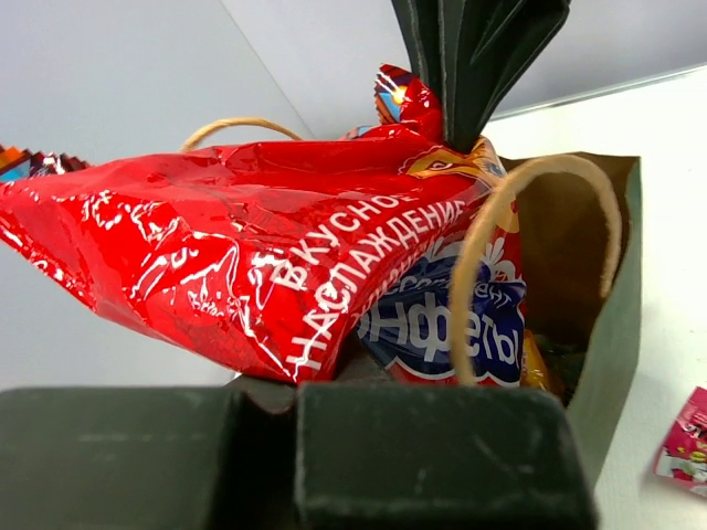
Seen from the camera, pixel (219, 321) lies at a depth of 9 centimetres.
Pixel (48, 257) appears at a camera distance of 11 centimetres.
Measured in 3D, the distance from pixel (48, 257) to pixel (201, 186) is 5 centimetres.
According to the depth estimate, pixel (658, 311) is 39 centimetres from the camera.
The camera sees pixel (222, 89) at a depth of 62 centimetres.
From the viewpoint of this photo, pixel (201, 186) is 12 centimetres away.
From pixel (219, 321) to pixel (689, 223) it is 50 centimetres.
